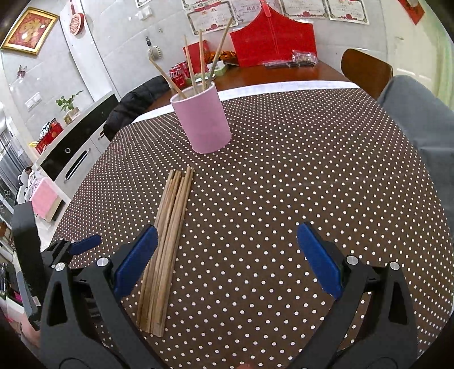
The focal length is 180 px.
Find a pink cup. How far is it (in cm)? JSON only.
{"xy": [201, 114], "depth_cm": 26.3}
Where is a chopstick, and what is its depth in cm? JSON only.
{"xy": [210, 75], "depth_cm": 27.3}
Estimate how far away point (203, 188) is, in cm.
25.8
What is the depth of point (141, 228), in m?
0.234
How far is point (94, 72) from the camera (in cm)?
98.7
